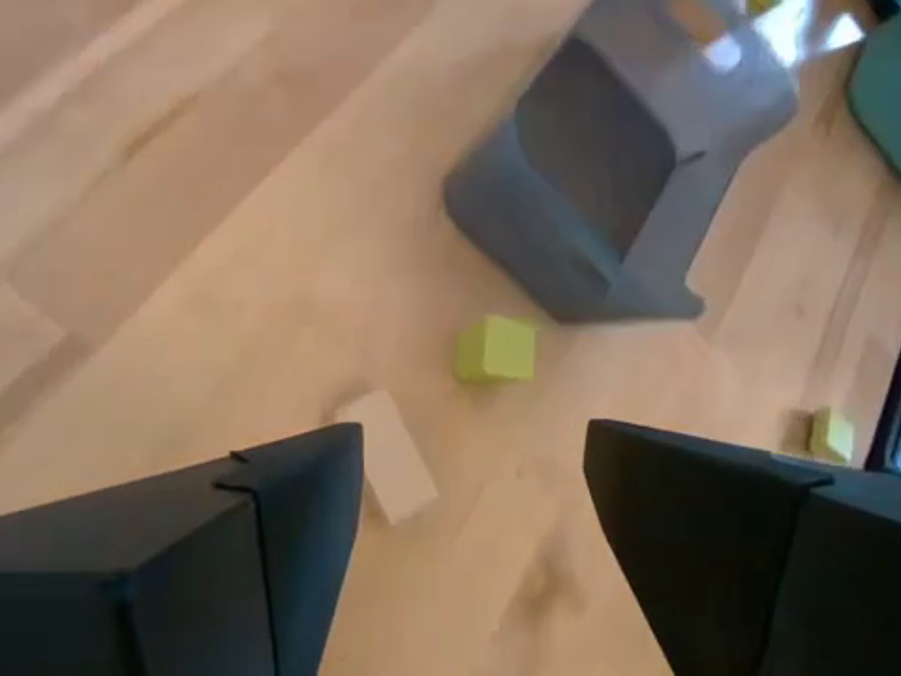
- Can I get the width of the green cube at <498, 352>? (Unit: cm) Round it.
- Roughly 4 cm.
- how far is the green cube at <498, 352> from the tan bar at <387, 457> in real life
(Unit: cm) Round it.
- Straight line: 8 cm.
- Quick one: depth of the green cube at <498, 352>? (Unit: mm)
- The camera is 308 mm from the green cube at <498, 352>.
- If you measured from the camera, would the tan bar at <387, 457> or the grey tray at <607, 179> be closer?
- The tan bar is nearer the lens.
